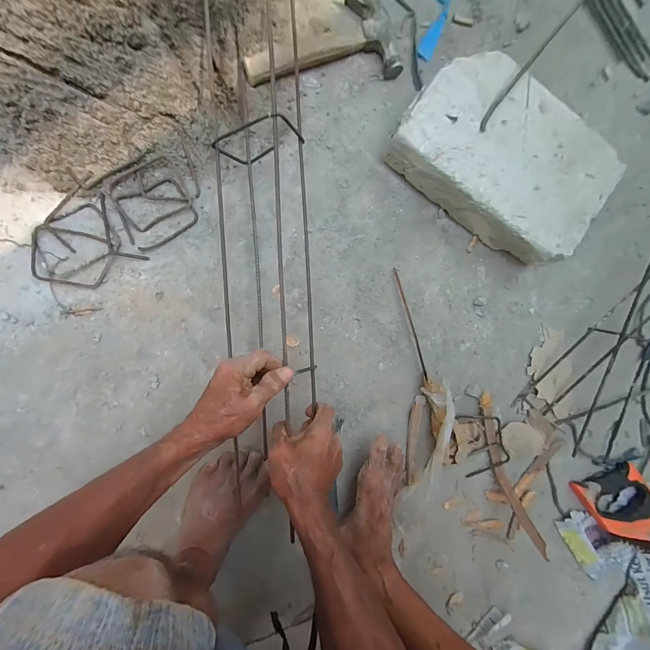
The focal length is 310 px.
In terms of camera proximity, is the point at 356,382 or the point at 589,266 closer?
the point at 356,382

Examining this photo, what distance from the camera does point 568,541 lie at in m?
0.557

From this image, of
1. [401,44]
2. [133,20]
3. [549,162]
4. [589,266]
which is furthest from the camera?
[589,266]

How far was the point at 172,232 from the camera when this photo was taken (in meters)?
0.464

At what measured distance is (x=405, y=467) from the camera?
0.508m

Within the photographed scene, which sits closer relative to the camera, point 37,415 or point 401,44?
point 37,415

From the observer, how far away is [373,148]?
50.2 centimetres

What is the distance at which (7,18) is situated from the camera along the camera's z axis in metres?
0.385

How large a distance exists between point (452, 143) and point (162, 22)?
42.0 centimetres

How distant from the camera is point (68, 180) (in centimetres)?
44.2

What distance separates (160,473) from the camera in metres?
0.290

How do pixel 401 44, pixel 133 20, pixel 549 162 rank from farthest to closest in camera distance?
pixel 401 44 → pixel 549 162 → pixel 133 20

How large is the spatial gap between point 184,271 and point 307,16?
43.7 cm

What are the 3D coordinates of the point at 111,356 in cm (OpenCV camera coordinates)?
(-30.8, 4.5, 45.5)

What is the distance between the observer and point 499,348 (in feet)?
1.754

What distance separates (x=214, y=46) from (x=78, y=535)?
1.956 ft

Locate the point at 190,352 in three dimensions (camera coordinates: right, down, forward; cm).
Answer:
(-20.1, 4.2, 47.1)

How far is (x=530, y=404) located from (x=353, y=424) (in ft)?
1.035

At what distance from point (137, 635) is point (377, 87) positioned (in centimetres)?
64.7

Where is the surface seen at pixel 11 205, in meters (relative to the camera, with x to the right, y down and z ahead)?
(-0.433, -0.165, 0.440)

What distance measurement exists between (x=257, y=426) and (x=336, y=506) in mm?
186

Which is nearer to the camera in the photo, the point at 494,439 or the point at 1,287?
the point at 1,287

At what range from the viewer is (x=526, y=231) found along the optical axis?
452 millimetres
